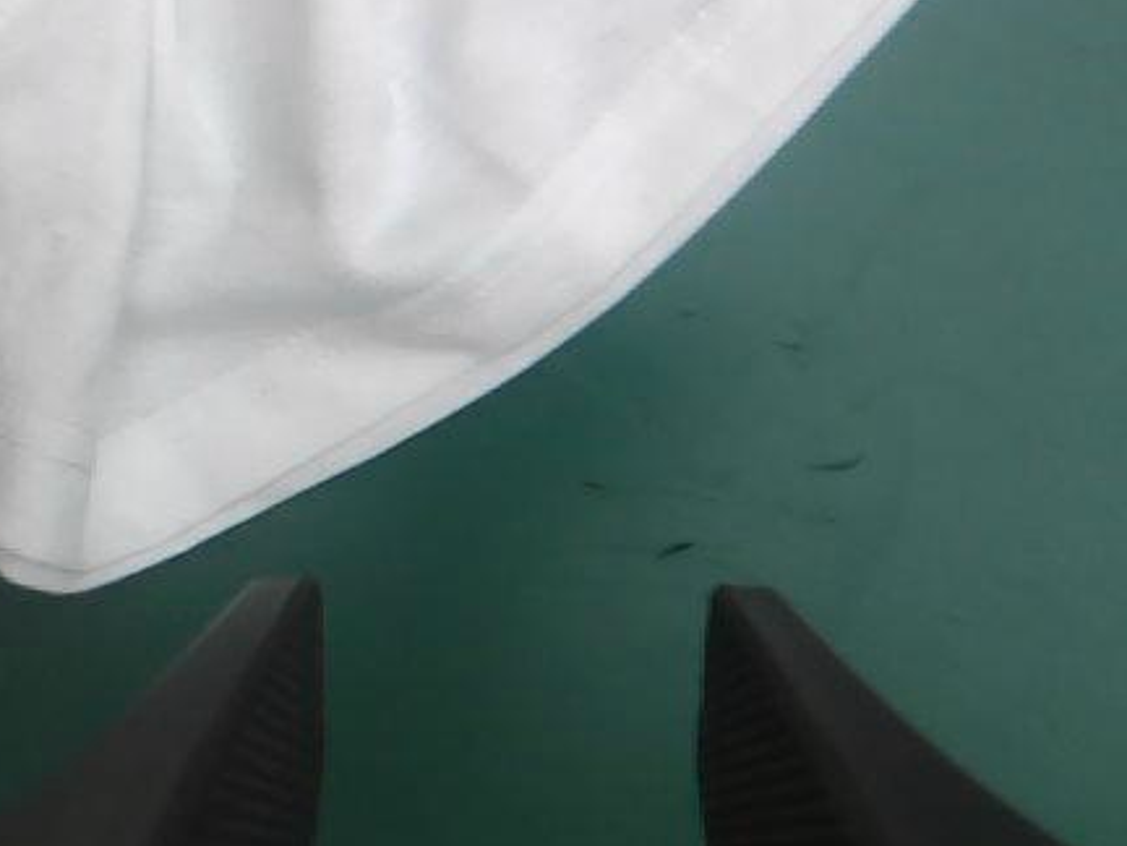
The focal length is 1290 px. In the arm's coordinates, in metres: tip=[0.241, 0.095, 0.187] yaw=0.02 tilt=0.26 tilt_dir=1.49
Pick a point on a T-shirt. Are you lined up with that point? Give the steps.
T-shirt: pixel (319, 218)
Where the gripper would land: (487, 458)
Error right in the picture ~ -0.029 m
Error up in the picture ~ 0.042 m
Picture right, in the arm's axes = (cos(yaw), sin(yaw)) = (cos(0.02), sin(0.02)) = (1.000, 0.020)
Picture up, in the arm's axes = (-sin(yaw), cos(yaw)) = (-0.020, 1.000)
Move = error right * picture right + error up * picture up = -0.029 * (1.000, 0.020) + 0.042 * (-0.020, 1.000) = (-0.030, 0.041) m
New position = tip + move = (0.241, 0.095) + (-0.030, 0.041) = (0.211, 0.136) m
Length of the move = sqrt((-0.030)**2 + 0.041**2) = 0.051 m
Lined up (within 0.02 m)? 0.051 >= 0.02, so no
